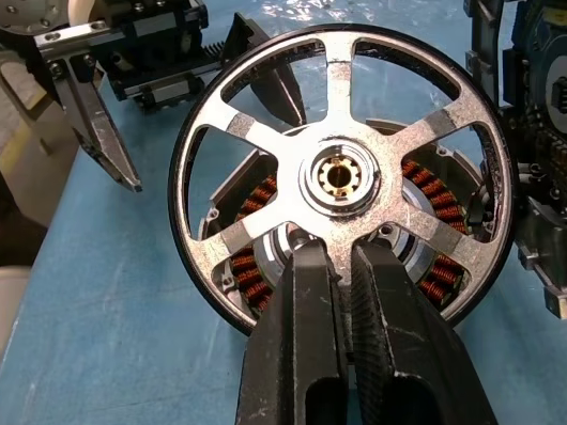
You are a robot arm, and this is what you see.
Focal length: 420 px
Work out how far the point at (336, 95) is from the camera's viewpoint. 0.100 m
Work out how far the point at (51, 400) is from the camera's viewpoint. 0.151 m
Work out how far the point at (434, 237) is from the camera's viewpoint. 0.095 m
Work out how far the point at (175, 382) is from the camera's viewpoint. 0.147 m
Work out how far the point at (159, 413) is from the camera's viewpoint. 0.141 m
